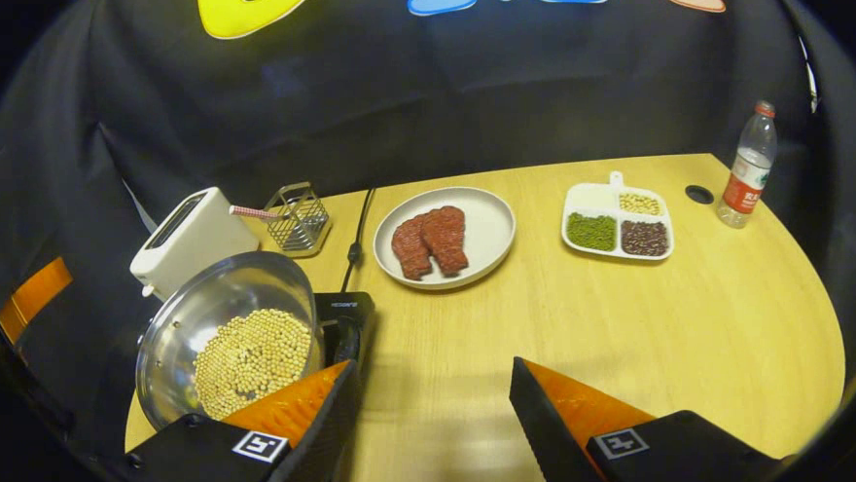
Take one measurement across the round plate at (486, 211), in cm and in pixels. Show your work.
Real size ≈ 21.1 cm
Edge pixels: (374, 256), (514, 221)
Apparent size = √((514 − 374)² + (256 − 221)²) = 144 px
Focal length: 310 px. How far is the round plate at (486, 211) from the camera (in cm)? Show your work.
Distance from the camera = focal length × real size / apparent size = 310 × 21.1 / 144 = 45.4 cm
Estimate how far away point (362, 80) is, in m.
0.487
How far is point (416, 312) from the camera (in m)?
0.379
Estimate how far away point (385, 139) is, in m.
0.572
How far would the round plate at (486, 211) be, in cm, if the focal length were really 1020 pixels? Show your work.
Distance from the camera = focal length × real size / apparent size = 1020 × 21.1 / 144 = 149.5 cm
